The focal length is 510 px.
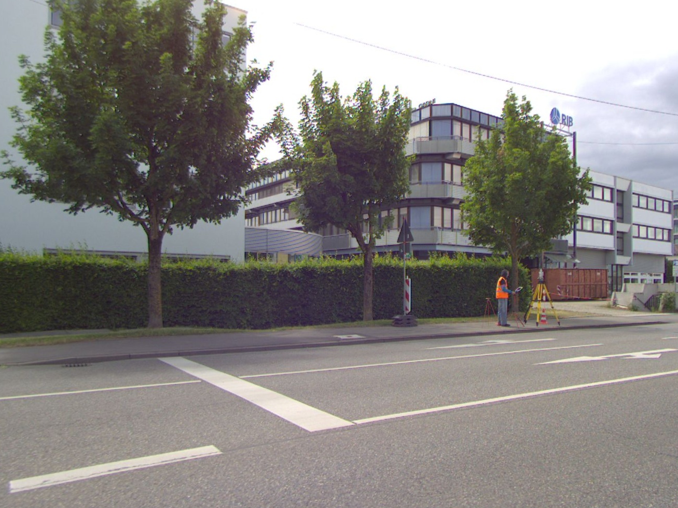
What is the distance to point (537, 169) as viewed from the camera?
20.4 metres

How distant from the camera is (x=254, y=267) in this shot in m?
18.6

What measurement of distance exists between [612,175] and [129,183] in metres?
58.4

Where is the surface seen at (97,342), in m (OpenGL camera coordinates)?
(-4.89, -1.73, -10.04)

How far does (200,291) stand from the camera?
17.8 metres

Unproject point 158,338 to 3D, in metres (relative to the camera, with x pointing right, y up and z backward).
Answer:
(-3.94, -1.76, -10.86)

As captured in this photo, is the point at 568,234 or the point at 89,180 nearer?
the point at 89,180

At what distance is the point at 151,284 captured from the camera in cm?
1411

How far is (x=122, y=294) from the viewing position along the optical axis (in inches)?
655

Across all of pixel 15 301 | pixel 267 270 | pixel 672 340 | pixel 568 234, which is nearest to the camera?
pixel 672 340

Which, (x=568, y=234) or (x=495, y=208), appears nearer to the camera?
(x=495, y=208)

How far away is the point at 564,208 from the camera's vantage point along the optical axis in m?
21.2

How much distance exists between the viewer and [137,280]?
16.9m

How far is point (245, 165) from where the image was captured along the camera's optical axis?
15.1 meters

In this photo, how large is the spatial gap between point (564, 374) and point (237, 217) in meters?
21.4

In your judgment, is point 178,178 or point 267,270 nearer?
point 178,178

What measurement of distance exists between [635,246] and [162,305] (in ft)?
204

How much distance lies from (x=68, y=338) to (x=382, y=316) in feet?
31.5

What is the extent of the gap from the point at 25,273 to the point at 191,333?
6690mm

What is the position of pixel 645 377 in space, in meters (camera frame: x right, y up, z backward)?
(4.24, -1.65, -7.28)

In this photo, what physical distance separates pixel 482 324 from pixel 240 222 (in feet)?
49.5

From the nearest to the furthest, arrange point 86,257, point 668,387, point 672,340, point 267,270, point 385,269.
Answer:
point 668,387 → point 672,340 → point 86,257 → point 267,270 → point 385,269

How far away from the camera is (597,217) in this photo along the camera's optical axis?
61112 mm
